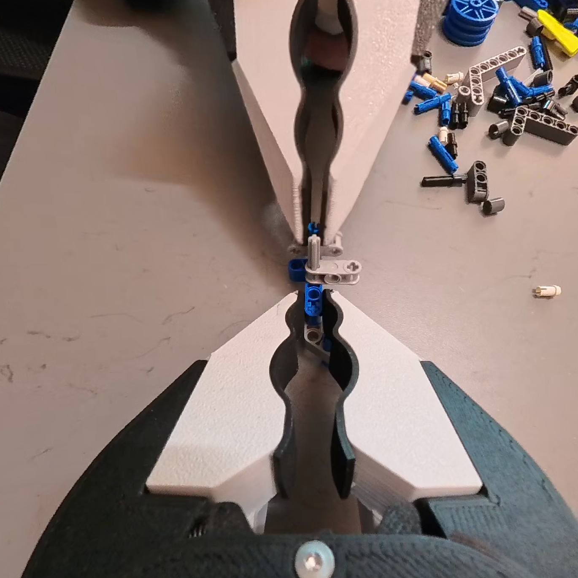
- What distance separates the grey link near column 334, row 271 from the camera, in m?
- About 0.140m.
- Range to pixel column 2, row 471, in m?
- About 0.132m.
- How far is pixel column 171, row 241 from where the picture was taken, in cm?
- About 17.5cm.
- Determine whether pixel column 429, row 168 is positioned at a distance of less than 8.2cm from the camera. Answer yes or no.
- No.
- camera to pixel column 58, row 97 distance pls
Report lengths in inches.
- About 8.3in.
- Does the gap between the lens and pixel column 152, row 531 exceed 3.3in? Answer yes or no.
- No.
